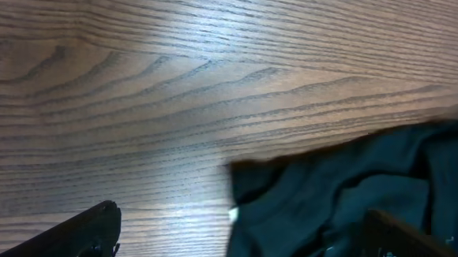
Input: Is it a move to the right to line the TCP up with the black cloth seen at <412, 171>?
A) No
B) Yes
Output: B) Yes
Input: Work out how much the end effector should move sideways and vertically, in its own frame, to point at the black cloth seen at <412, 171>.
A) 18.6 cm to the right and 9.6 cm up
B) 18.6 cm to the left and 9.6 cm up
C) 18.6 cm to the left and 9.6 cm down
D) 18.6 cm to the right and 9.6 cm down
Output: D) 18.6 cm to the right and 9.6 cm down
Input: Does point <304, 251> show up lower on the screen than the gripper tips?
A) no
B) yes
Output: B) yes
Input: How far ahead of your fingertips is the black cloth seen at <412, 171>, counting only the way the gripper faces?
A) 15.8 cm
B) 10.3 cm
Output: A) 15.8 cm
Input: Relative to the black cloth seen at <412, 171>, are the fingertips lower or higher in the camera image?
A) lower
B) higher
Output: A) lower
